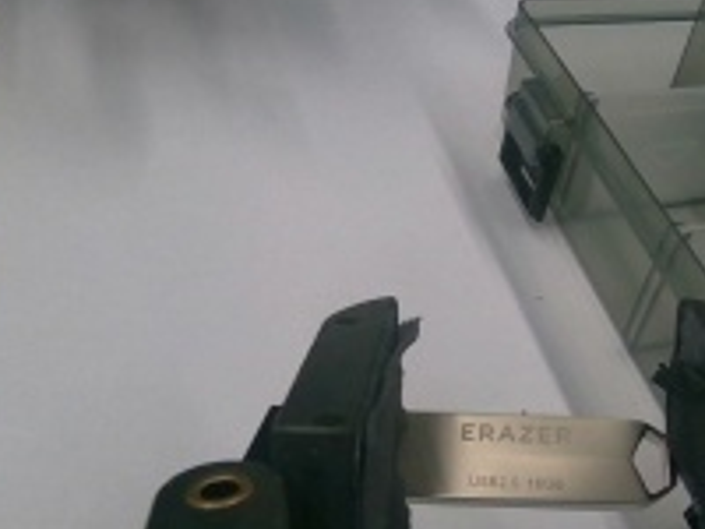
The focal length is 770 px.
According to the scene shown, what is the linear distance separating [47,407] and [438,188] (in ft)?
0.389

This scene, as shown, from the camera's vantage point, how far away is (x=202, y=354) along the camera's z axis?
18.6 cm

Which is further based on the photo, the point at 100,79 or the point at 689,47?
the point at 100,79

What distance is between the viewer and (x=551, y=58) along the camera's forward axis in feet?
0.660

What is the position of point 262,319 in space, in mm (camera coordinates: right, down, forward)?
(-21, 14, 193)

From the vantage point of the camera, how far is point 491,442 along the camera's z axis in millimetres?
88

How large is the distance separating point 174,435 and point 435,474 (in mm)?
96

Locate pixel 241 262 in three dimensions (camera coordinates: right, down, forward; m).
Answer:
(-0.028, 0.000, 0.206)

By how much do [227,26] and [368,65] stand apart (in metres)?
0.053

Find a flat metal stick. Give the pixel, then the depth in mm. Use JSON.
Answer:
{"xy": [519, 435], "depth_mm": 88}

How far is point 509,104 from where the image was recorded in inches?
8.44

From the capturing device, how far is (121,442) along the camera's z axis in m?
0.170

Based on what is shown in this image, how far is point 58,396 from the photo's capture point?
0.178 meters

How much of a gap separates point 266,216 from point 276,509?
0.525ft

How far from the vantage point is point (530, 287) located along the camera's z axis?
20.2 cm

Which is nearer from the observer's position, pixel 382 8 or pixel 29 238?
pixel 29 238

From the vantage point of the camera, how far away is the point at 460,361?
18.4 centimetres

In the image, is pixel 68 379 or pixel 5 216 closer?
pixel 68 379
